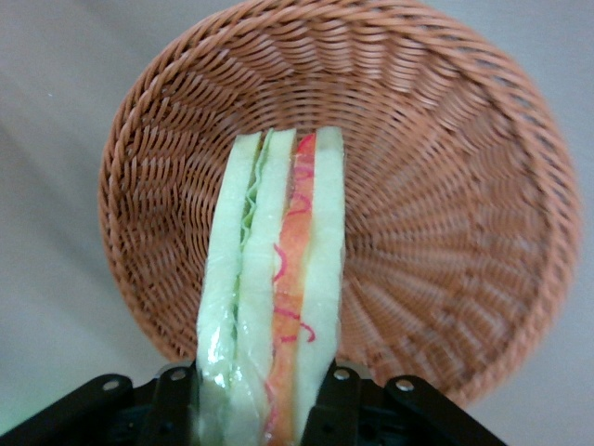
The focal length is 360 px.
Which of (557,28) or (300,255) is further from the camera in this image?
(557,28)

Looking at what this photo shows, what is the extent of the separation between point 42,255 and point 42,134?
11.6 cm

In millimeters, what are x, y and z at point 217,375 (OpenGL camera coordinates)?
(-26, -46, -112)

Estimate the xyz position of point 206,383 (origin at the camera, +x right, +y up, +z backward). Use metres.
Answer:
(-0.031, -0.052, -0.121)

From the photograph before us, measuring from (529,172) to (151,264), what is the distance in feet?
0.830

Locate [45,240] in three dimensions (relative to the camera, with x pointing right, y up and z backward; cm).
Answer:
(-23.1, -1.1, -32.5)

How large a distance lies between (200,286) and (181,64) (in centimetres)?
17.0

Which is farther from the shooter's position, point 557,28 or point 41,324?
point 41,324

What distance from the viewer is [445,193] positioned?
0.773 ft

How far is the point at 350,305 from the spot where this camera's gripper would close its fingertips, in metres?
0.127

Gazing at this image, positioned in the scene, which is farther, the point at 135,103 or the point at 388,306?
the point at 388,306

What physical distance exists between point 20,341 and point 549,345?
0.502 meters

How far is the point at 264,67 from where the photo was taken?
215 millimetres

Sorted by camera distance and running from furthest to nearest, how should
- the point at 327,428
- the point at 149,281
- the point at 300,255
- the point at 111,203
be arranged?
the point at 149,281, the point at 111,203, the point at 300,255, the point at 327,428

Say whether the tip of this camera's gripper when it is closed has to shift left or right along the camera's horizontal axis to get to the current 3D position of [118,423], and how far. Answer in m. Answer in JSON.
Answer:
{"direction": "left", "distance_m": 0.040}

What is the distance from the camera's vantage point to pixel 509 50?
21.4 cm

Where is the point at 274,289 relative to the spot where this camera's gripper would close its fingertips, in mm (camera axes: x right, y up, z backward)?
(4, 31, 41)

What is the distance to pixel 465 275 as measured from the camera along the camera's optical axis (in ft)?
0.835

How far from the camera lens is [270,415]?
0.349 feet

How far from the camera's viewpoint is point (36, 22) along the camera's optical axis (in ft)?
0.836

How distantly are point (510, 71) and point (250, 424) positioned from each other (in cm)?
18.7

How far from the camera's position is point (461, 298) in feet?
0.848

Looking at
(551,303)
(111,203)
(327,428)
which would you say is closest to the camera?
(327,428)

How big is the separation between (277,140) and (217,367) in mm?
95

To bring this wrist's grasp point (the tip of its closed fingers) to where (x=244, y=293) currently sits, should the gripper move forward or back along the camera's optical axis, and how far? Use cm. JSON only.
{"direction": "back", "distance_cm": 4.2}

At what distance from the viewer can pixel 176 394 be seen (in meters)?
0.105

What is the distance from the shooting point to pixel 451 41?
0.172 meters
